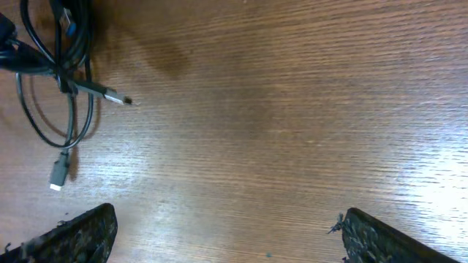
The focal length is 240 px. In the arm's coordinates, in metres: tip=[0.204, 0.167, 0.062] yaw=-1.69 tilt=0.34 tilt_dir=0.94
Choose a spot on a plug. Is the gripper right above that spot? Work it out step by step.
Plug: at (59, 174)
Going straight down, the gripper lands at: (264, 154)
Offset right in the image ≈ -0.197 m
Offset up in the image ≈ -0.042 m
Image right, in the arm's axes = (cos(yaw), sin(yaw)) = (cos(-1.69), sin(-1.69)) = (-0.119, -0.993)
Image up, in the arm's axes = (-sin(yaw), cos(yaw)) = (0.993, -0.119)
Move = offset right * image right + offset up * image up = -0.197 * (-0.119, -0.993) + (-0.042) * (0.993, -0.119) = (-0.018, 0.201) m
Target = tip + move = (0.204, 0.167) + (-0.018, 0.201) = (0.186, 0.368) m
Distance to move = sqrt((-0.018)^2 + 0.201^2) = 0.202 m
Lined up (within 0.02 m)? 0.202 >= 0.02, so no
